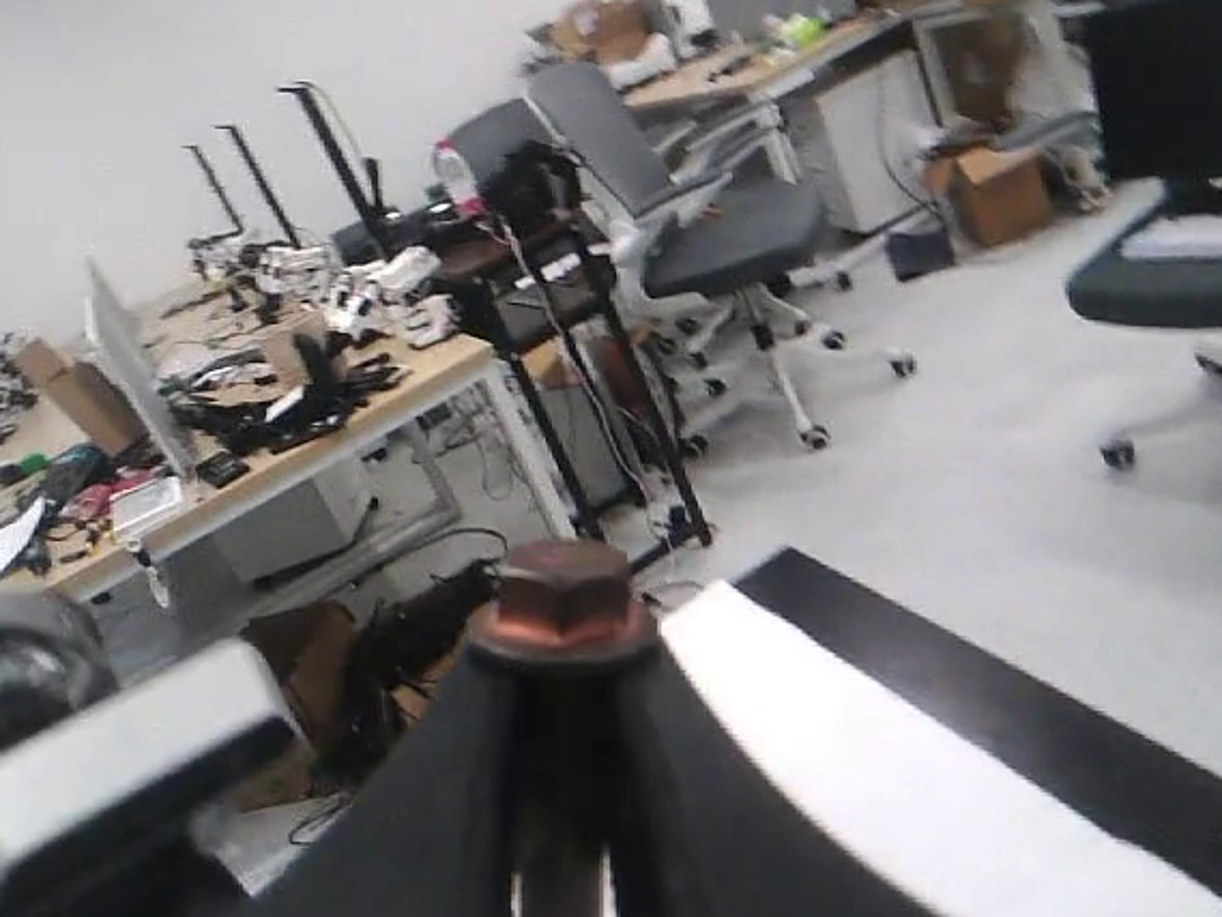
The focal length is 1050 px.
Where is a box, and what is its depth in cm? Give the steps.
Pixel: (999, 196)
Endpoints: (979, 150), (1000, 244)
Size in the image = sqrt((1000 - 979)**2 + (244 - 150)**2) = 96 px
Actual size ~ 30.3 cm
Distance = focal length * actual size / size in the image = 1050 * 30.3 / 96 = 331.4 cm
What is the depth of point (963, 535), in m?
2.137
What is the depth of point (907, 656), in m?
0.797
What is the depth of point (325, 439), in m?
1.914
